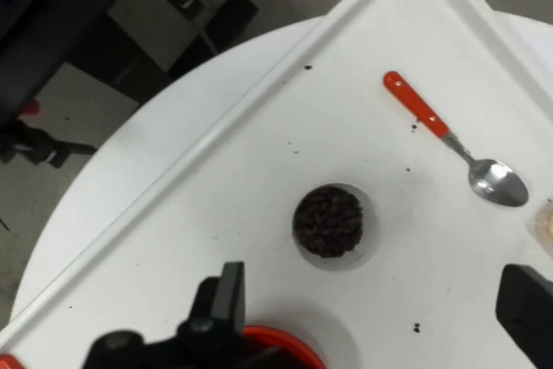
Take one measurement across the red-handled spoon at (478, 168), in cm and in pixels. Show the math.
Real size: about 16.4 cm
Opposite edges: (403, 104), (522, 205)
Size in pixels = sqrt((522 - 403)^2 + (205 - 104)^2) = 156 px
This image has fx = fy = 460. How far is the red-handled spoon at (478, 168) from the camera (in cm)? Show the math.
Depth = focal length * real size / size in pixels = 460 * 16.4 / 156 = 48.4 cm
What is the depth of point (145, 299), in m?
0.507
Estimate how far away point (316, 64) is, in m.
0.478
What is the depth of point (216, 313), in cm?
12.2
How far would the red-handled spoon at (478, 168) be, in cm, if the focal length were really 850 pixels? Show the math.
Depth = focal length * real size / size in pixels = 850 * 16.4 / 156 = 89.4 cm
